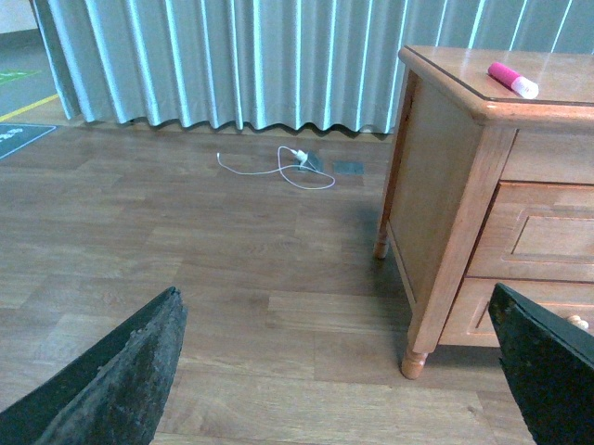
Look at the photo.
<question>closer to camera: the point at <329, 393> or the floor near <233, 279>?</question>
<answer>the point at <329, 393></answer>
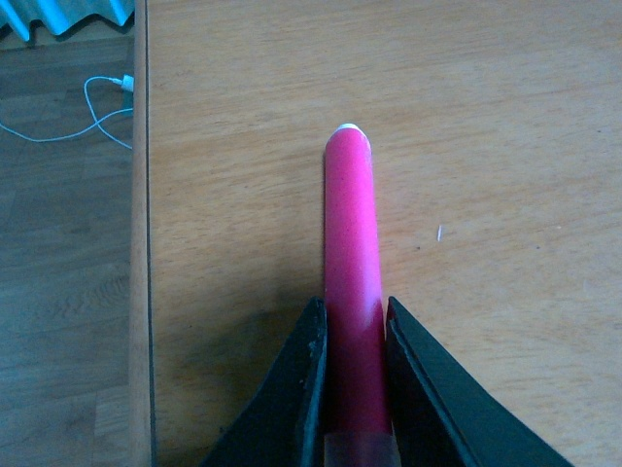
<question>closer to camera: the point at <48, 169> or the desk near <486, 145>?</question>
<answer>the desk near <486, 145></answer>
